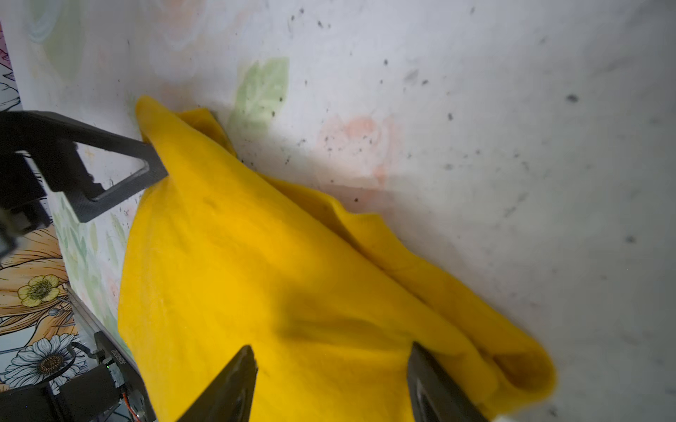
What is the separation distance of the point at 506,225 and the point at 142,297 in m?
0.223

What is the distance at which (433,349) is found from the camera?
3.09 inches

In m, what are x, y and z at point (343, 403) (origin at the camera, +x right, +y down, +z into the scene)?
(0.005, 0.069, 0.097)

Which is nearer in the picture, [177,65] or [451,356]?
[451,356]

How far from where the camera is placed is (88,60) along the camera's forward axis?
8.57 inches

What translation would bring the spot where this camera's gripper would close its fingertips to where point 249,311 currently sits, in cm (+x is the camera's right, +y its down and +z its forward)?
(-3.8, -1.2, 1.7)

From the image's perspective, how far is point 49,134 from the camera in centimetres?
13.8

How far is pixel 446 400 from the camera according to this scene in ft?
0.214

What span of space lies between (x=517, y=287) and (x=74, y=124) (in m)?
0.236

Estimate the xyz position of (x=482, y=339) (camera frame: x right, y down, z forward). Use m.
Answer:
(0.050, 0.036, 0.078)

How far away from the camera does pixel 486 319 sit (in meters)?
0.078

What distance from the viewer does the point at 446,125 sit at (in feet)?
0.252

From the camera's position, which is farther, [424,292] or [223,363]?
[223,363]

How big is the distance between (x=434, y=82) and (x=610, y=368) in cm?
9.4

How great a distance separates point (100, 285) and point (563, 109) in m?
0.521

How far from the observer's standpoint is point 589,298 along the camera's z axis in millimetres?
67

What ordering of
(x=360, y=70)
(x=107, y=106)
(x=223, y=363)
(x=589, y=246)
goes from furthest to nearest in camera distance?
1. (x=107, y=106)
2. (x=223, y=363)
3. (x=360, y=70)
4. (x=589, y=246)

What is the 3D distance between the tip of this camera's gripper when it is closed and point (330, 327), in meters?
0.011

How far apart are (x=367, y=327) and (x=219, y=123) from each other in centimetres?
12.9

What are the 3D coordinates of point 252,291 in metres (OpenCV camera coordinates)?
(-0.036, 0.029, 0.108)

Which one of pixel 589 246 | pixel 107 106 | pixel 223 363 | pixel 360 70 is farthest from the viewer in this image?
pixel 107 106

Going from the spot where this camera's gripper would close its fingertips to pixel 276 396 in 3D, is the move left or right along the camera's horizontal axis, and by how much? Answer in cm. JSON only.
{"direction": "left", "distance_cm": 2.4}

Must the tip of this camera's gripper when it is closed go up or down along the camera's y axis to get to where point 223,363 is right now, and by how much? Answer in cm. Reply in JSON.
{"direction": "down", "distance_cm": 2.1}

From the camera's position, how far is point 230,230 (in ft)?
0.342

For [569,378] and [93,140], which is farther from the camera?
[93,140]

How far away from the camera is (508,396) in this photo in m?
0.076

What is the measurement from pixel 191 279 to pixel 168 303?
1.47 inches
